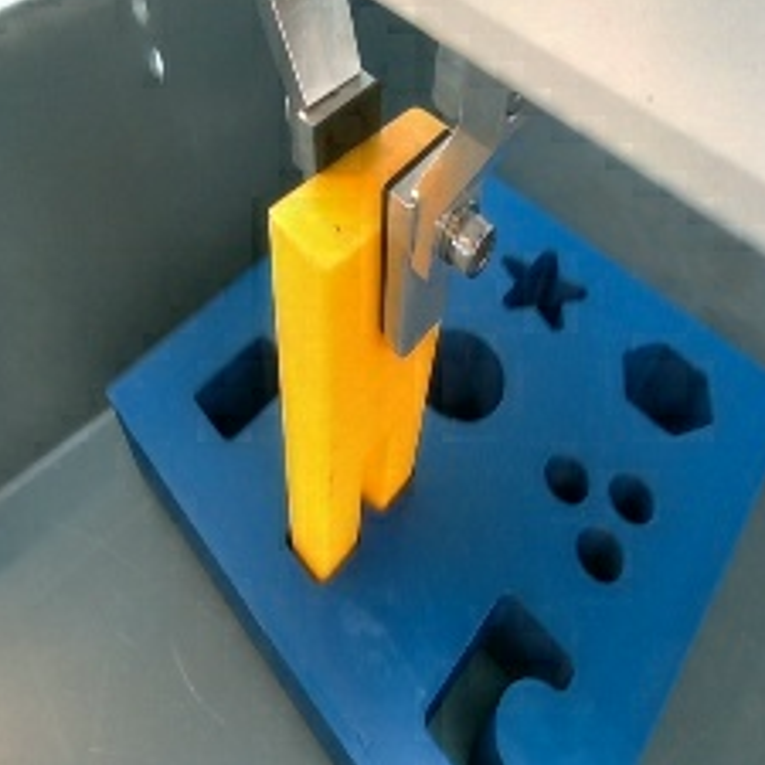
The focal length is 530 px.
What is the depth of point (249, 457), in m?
0.227
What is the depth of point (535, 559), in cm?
20.6
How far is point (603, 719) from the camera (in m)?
0.178
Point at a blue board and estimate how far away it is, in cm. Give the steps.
Position in the image: (508, 640)
Edges: (267, 651), (730, 347)
Apparent size = sqrt((730 - 267)^2 + (651 - 347)^2) = 554 px
True size: about 23.9 cm
Depth = focal length * true size / apparent size = 530 * 23.9 / 554 = 22.9 cm
